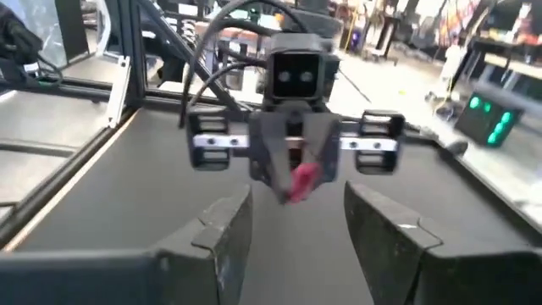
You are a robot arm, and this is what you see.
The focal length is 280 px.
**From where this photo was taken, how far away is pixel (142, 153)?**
46.9 cm

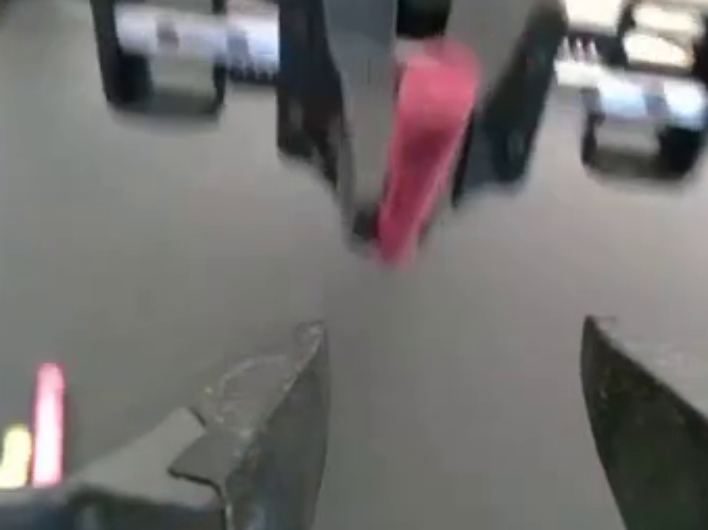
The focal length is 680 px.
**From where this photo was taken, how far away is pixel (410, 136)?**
10.4 cm

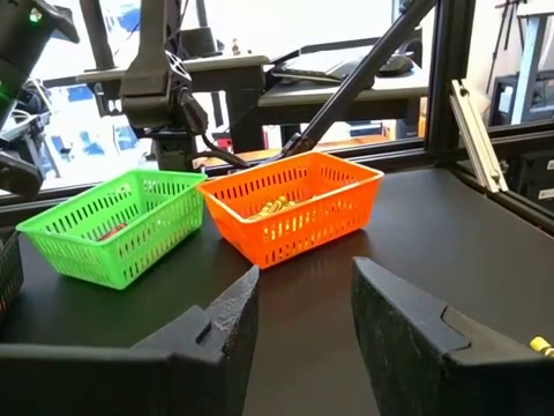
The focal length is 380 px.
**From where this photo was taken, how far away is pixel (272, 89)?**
82.2 cm

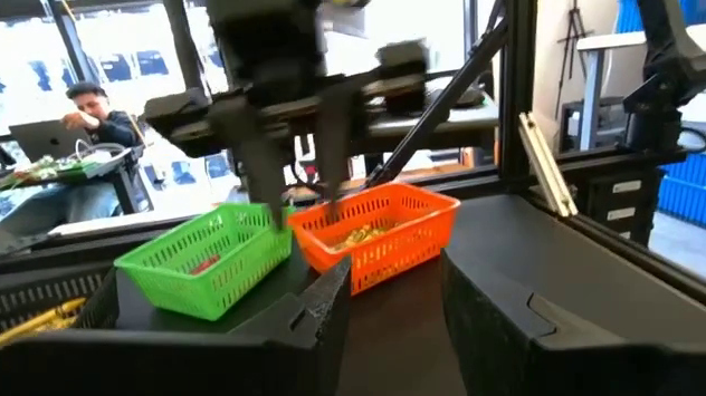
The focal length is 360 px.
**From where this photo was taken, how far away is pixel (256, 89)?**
21.8 cm

